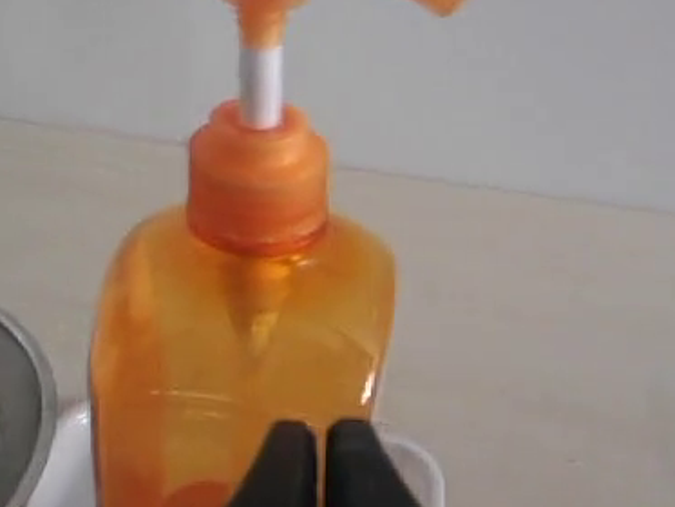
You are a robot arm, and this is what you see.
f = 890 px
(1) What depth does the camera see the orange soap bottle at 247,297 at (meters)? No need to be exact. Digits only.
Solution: 0.22
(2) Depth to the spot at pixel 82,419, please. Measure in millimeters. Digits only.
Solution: 449
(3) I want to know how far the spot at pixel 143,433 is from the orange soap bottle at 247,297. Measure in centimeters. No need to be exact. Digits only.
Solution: 4
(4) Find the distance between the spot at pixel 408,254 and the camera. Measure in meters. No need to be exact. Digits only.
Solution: 0.62
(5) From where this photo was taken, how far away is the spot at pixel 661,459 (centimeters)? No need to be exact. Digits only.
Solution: 48
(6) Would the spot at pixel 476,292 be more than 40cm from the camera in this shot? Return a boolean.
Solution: true
